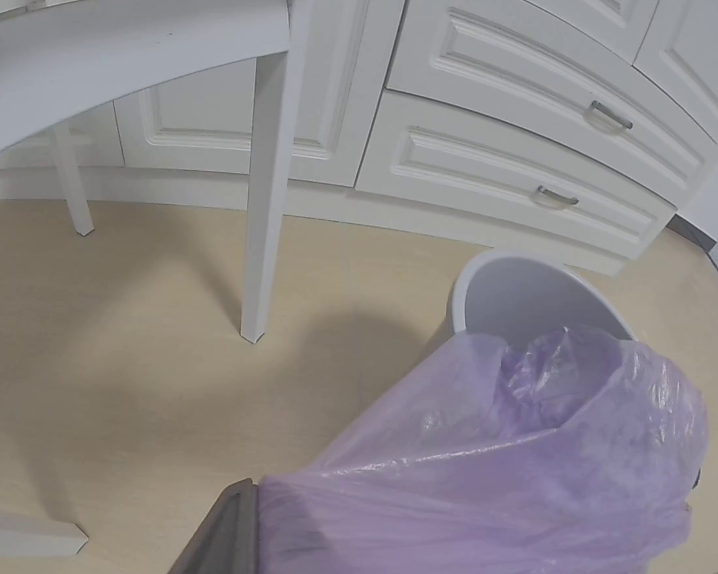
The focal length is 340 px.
Tell me how far into the scene the spot at pixel (180, 453) sits, measured from the camera. (Unit: millimeters) No need to be exact. Just the number. -> 309
depth of the spot at pixel (102, 260)
(Unit: millimeters) No need to be exact. Just the number. -> 436
Which one is deeper in the image, the spot at pixel (113, 475) or the spot at pixel (315, 283)? -> spot at pixel (315, 283)
